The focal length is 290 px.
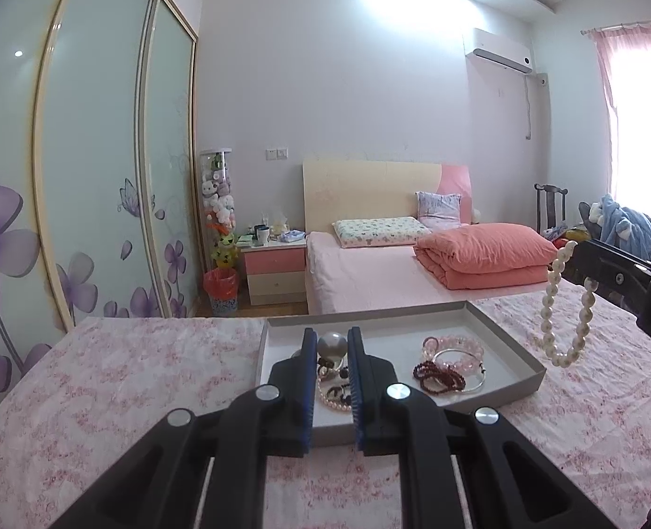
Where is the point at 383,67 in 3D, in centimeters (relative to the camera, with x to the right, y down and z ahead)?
(48.8, -168.7, 202.0)

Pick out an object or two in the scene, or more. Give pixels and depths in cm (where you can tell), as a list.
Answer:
- pink crystal bracelet (463, 347)
- folded orange quilt (483, 253): 120.1 cm
- shallow grey tray (512, 343): 31.9 cm
- grey pearl bead (332, 345): 11.7 cm
- floral bedspread (112, 392): 27.5 cm
- dark red bead bracelet (438, 375)

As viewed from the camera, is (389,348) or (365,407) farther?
(389,348)

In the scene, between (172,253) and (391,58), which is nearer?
(172,253)

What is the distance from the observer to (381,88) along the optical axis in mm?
2079

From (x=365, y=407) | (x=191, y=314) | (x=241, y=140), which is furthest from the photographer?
(x=241, y=140)

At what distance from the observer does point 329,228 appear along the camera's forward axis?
7.539 feet

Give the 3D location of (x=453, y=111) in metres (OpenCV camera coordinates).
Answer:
(1.159, -1.396, 2.189)

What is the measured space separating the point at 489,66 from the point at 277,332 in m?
3.18

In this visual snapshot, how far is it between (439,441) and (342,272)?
1.46 metres

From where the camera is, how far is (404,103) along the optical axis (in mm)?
2135

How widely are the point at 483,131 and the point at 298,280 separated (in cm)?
221.9

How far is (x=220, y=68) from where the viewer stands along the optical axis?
73.63 inches

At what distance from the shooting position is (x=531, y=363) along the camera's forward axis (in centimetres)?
27.5

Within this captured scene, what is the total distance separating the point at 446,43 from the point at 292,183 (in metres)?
2.05

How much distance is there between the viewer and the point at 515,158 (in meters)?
2.38

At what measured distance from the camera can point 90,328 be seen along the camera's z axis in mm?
417

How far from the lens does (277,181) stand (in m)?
2.23
